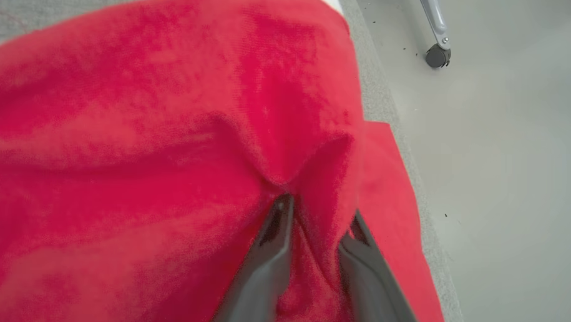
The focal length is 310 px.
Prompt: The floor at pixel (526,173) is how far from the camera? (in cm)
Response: about 83.4 cm

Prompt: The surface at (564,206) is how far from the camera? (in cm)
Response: about 82.8 cm

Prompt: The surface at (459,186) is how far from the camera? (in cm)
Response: about 75.3 cm

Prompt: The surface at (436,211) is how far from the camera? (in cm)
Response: about 70.6 cm

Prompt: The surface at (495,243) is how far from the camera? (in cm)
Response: about 72.5 cm

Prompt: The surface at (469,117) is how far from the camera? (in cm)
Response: about 84.5 cm

